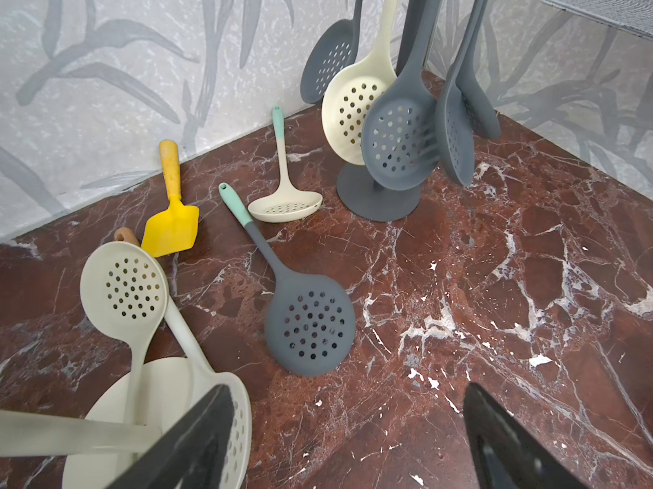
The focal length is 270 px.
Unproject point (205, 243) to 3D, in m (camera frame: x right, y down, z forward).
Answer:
(-0.166, -0.001, 0.399)

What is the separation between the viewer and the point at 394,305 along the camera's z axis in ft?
1.132

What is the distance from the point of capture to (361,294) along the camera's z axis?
0.353m

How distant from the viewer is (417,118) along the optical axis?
287 millimetres

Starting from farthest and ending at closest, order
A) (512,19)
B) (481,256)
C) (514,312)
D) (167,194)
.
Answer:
(512,19) > (167,194) > (481,256) > (514,312)

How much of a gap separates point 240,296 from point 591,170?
647mm

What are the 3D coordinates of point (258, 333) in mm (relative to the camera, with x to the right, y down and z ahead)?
(-77, 98, 330)

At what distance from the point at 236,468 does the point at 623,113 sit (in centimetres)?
75.5

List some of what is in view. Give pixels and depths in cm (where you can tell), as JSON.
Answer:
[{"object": "loose skimmer", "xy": [309, 330], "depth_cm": 29.6}, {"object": "cream ladle", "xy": [286, 207]}, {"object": "yellow scoop", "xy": [172, 224], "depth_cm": 39.9}]

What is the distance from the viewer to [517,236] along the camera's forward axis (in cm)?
39.7

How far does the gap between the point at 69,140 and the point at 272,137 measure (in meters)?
0.280

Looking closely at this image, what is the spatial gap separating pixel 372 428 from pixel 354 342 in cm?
8.2

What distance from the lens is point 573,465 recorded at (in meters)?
0.251

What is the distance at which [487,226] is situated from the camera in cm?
40.8

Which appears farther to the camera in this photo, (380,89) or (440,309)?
(440,309)

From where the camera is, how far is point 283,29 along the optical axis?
48.5cm

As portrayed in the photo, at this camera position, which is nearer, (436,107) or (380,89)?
(436,107)

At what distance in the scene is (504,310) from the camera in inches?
13.23
